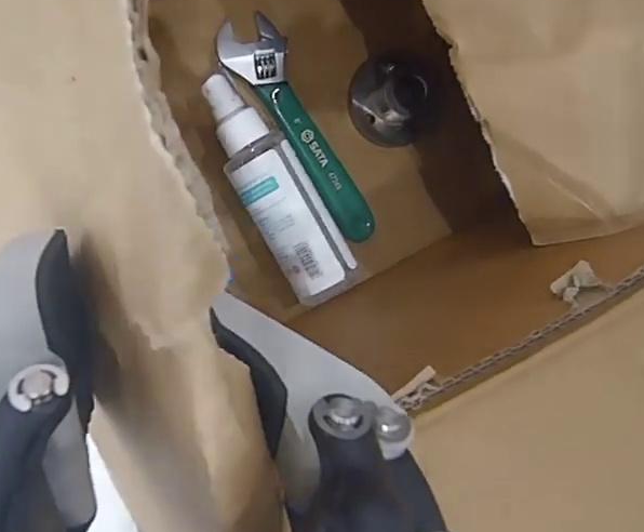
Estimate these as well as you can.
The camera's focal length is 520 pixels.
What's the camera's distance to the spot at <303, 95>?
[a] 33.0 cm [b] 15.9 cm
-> [a] 33.0 cm
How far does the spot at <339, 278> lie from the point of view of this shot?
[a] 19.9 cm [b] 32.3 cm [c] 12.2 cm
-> [b] 32.3 cm
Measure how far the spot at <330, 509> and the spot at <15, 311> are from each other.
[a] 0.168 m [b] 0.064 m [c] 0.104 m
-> [b] 0.064 m
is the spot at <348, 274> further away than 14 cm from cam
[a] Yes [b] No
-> [a] Yes
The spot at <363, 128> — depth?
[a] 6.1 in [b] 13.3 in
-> [b] 13.3 in
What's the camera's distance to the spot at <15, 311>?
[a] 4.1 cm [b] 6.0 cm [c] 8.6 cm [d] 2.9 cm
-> [c] 8.6 cm
